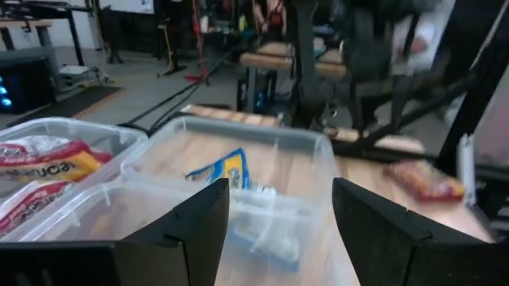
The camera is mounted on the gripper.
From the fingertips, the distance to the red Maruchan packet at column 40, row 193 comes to two hundred seventy-four millimetres.
